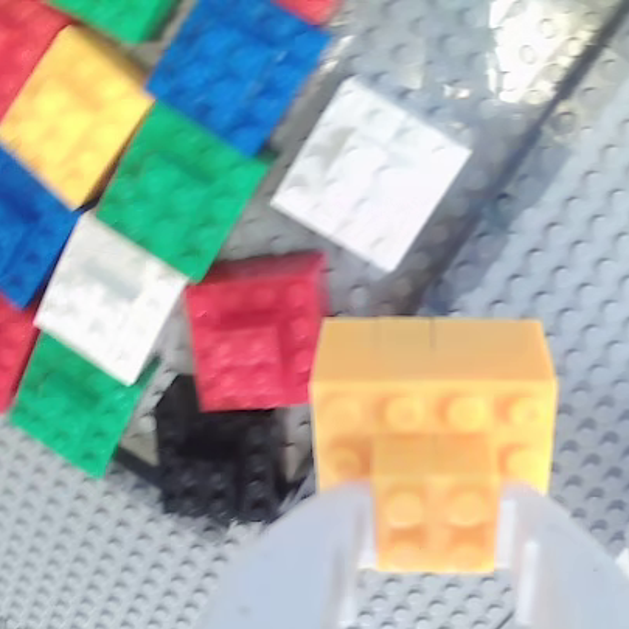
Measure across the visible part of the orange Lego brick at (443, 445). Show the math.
True size: about 3.3 cm
Edge pixels: (314, 443), (552, 448)
Size in pixels = sqrt((552 - 314)^2 + (448 - 443)^2) = 238 px
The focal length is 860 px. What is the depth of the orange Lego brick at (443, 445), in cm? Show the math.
Distance from the camera = focal length * true size / size in pixels = 860 * 3.3 / 238 = 11.9 cm
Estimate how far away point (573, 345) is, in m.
0.22
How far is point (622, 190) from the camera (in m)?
0.20
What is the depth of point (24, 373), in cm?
21.5
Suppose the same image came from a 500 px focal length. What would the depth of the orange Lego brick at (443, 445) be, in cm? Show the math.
Distance from the camera = focal length * true size / size in pixels = 500 * 3.3 / 238 = 6.9 cm
